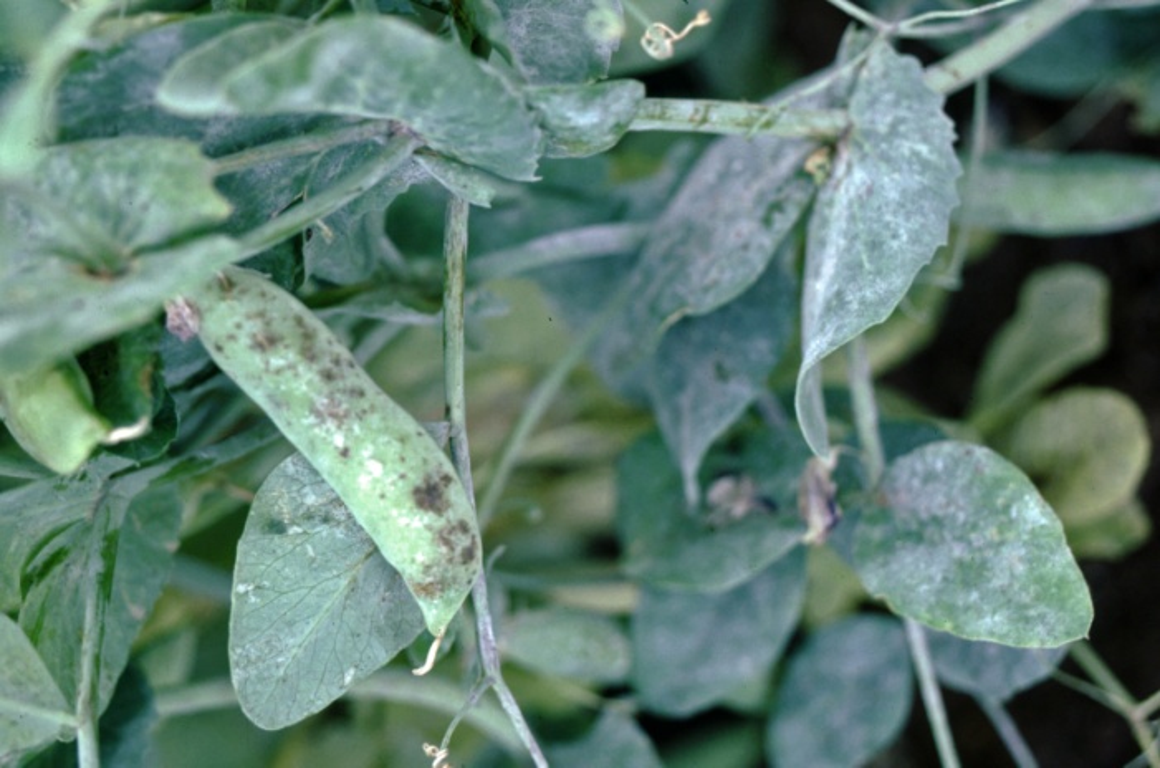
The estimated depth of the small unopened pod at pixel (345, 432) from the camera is 24 cm.
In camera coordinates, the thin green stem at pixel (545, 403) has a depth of 33 cm.
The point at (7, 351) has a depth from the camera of 20 cm.
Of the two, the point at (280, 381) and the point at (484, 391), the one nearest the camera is the point at (280, 381).
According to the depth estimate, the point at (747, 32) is 42 cm from the camera.
